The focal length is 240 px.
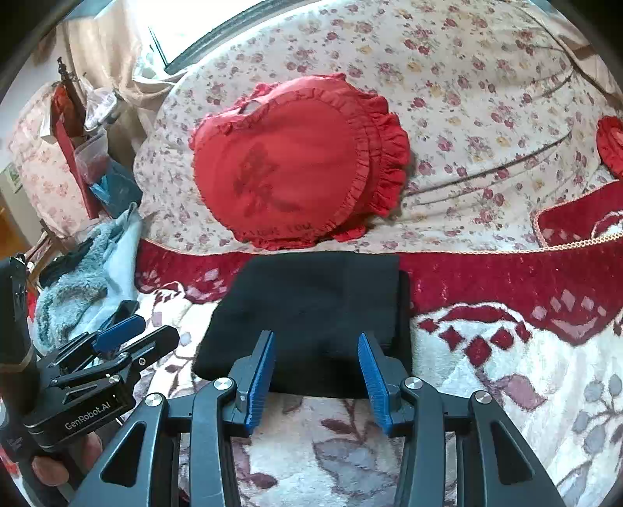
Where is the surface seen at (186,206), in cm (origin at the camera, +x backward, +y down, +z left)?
(-61.8, -20.6, 37.5)

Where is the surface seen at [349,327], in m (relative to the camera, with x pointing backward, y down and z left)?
(-0.189, 0.041, -0.029)

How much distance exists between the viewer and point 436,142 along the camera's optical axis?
0.337 meters

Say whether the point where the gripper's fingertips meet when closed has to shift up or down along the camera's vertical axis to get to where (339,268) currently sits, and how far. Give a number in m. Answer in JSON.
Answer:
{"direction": "up", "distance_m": 0.044}

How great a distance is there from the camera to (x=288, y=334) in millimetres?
204

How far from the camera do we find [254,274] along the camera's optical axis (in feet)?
0.888

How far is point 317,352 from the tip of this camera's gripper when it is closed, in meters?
0.056

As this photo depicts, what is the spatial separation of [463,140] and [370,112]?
180 mm

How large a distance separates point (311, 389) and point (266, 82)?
0.585m

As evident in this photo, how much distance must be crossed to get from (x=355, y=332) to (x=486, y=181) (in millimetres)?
368

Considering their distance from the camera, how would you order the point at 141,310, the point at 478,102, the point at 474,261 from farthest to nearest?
the point at 141,310
the point at 478,102
the point at 474,261

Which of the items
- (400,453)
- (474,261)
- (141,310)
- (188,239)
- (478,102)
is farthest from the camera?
(188,239)

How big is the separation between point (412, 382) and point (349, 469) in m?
0.137

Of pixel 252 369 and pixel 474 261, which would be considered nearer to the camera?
pixel 252 369

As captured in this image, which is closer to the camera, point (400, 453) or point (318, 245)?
point (400, 453)

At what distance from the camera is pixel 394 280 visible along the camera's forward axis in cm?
20.3

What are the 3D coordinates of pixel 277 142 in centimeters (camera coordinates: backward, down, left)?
(-33.1, -20.9, 5.7)

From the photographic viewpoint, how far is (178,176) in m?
0.609

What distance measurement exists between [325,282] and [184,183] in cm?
60.7

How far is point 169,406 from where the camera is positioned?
6.6 cm

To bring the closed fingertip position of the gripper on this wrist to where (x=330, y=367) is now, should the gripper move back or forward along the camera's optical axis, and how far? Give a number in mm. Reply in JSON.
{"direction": "forward", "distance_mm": 49}

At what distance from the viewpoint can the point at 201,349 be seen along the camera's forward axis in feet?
0.736

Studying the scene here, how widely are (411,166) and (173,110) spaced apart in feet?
2.322

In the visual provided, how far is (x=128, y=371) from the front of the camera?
0.100 metres

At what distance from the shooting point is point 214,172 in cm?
39.6

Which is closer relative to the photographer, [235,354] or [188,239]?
[235,354]

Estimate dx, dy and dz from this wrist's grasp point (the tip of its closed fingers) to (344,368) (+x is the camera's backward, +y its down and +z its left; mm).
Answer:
(-46, 35, -23)
